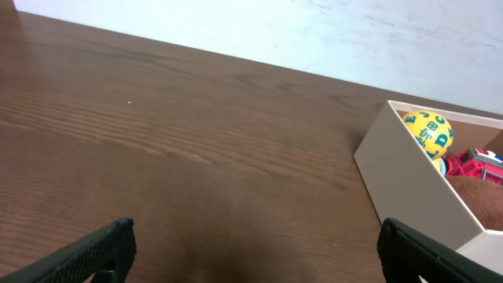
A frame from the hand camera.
Q1. Closer to the jaws, the brown plush toy or is it the box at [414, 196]?
A1. The box

Q2. Can you tell me the distance from the gripper's fingers to the yellow lettered ball? A rough figure will do. Say it as you would aloud.
A2. Twenty-eight centimetres

